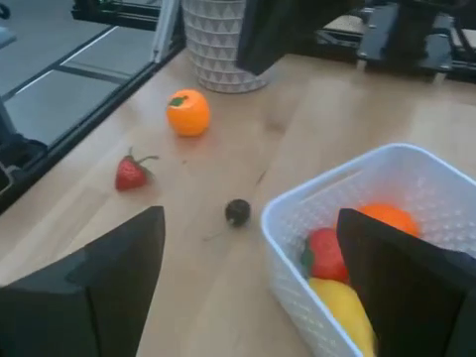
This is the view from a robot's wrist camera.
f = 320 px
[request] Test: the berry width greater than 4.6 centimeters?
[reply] No.
